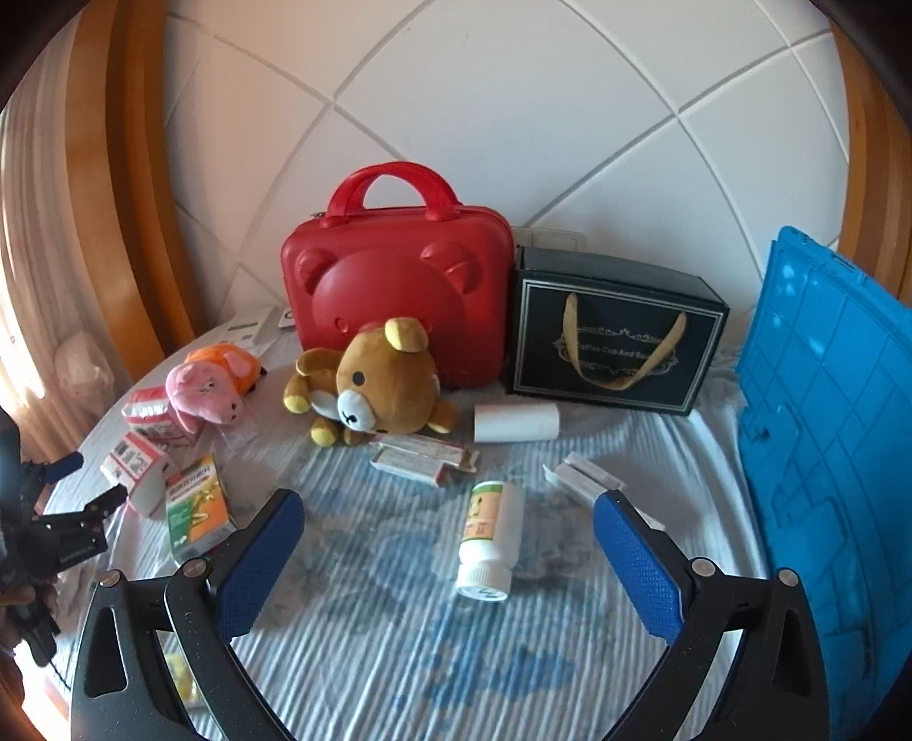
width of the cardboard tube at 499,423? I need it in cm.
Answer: 4.3
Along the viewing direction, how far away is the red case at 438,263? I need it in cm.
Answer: 36.0
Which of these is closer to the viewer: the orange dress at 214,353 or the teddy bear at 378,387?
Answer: teddy bear
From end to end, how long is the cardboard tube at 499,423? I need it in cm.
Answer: 9.7
